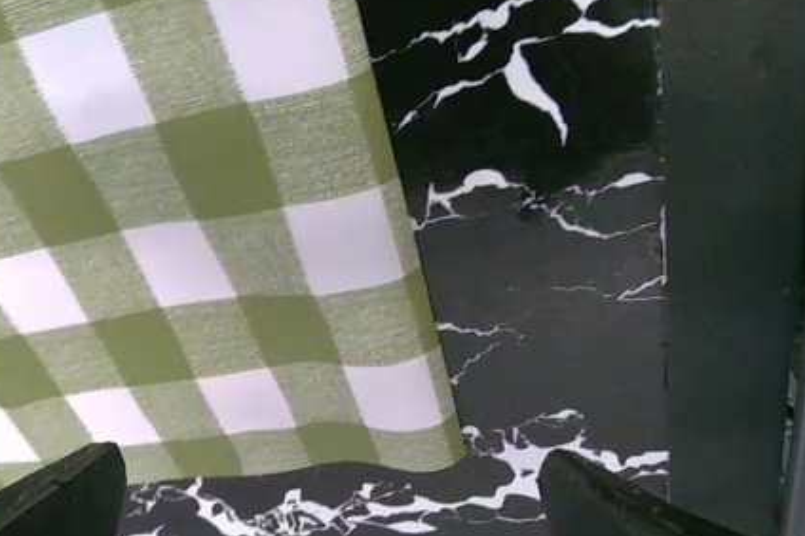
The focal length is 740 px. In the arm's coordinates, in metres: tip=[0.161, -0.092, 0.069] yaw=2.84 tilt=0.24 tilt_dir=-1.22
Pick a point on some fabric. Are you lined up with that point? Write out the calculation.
Fabric: pixel (65, 194)
Spot straight below the gripper: (366, 311)
Error right in the picture ≈ -0.078 m
Error up in the picture ≈ 0.025 m
Picture right, in the arm's axes = (cos(yaw), sin(yaw)) = (cos(2.84), sin(2.84)) = (-0.955, 0.297)
Picture up, in the arm's axes = (-sin(yaw), cos(yaw)) = (-0.297, -0.955)
Move = error right * picture right + error up * picture up = -0.078 * (-0.955, 0.297) + 0.025 * (-0.297, -0.955) = (0.067, -0.047) m
Target = tip + move = (0.161, -0.092) + (0.067, -0.047) = (0.228, -0.139) m
Length of the move = sqrt(0.067^2 + (-0.047)^2) = 0.082 m
Lined up (within 0.02 m)? 0.082 >= 0.02, so no
